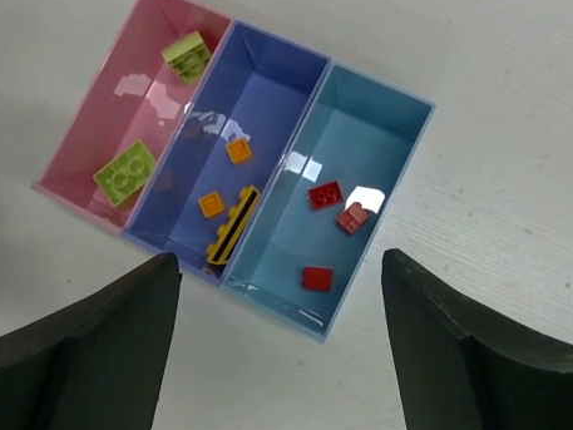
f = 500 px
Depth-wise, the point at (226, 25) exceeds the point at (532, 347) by 11 inches.
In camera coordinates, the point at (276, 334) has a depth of 15 inches.
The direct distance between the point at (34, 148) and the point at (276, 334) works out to 10 inches.
